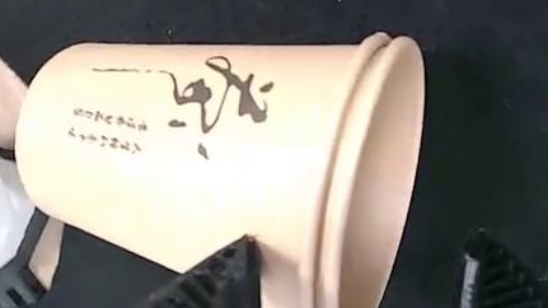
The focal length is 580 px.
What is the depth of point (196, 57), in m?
0.15
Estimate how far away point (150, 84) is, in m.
0.15
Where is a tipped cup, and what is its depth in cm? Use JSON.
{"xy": [221, 162], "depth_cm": 13.7}
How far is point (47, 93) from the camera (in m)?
0.17
